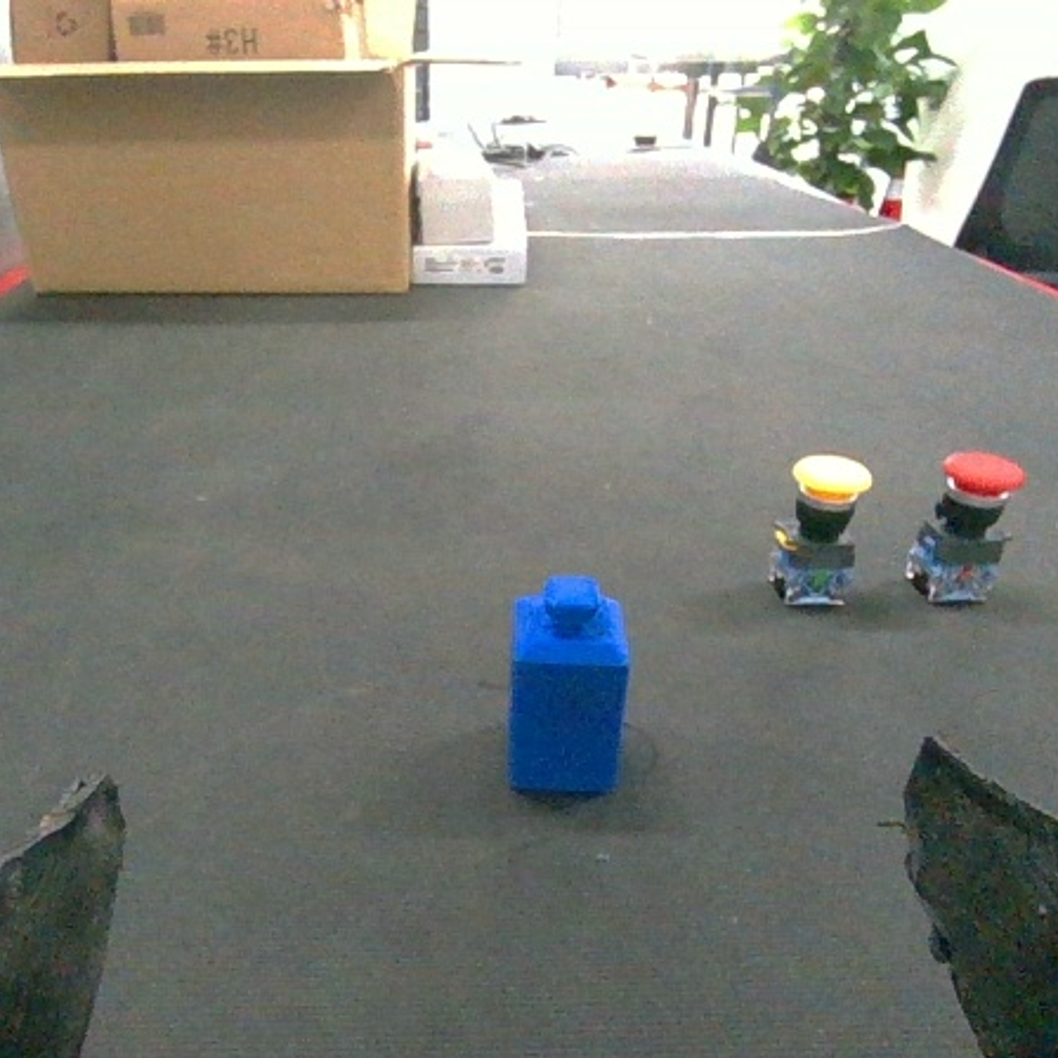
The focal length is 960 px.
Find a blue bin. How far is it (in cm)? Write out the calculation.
Location: (572, 660)
Endpoints: (513, 681), (626, 688)
Span in pixels = √((626 − 513)² + (688 − 681)²) = 113 px
Physical span ≈ 4.5 cm
Distance from the camera = focal length × physical span / span in pixels = 960 × 4.5 / 113 = 38.2 cm
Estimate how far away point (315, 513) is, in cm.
64.9
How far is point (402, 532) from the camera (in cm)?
62.2
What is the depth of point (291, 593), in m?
0.557
